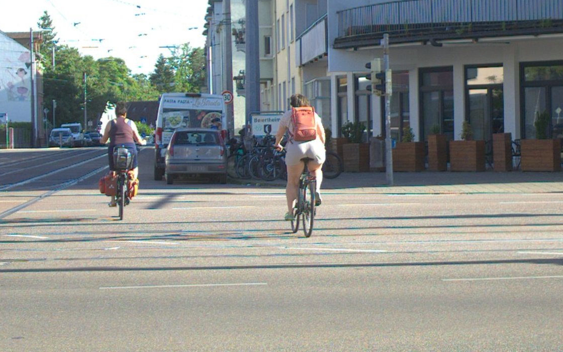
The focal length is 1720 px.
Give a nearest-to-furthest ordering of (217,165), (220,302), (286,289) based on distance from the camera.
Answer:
(220,302)
(286,289)
(217,165)

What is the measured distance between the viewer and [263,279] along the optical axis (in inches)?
613

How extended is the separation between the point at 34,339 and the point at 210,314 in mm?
1708

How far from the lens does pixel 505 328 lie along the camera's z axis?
39.6 feet

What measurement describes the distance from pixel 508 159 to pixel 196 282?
34.9 metres

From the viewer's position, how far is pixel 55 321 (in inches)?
499

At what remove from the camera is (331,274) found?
1598 centimetres

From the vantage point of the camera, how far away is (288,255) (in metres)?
18.3

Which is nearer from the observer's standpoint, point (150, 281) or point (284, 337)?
point (284, 337)

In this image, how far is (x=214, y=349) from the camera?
11.1 m

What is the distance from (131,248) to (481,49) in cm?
3166

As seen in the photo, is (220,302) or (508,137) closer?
(220,302)

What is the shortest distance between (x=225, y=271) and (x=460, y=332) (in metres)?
5.03

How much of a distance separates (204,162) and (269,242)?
2387 centimetres

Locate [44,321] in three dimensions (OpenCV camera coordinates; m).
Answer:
(-1.75, 1.07, 12.72)

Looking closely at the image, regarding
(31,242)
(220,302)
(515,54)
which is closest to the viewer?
(220,302)

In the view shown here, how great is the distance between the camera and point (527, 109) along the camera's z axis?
48.5m

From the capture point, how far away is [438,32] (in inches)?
1859

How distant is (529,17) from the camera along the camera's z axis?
5214 centimetres

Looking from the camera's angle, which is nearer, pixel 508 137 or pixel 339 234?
pixel 339 234

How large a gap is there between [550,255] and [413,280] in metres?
2.74

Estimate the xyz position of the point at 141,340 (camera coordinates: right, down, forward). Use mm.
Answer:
(-944, 1103, 11676)

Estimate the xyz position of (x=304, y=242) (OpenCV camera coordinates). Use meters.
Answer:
(0.26, 0.77, 20.11)
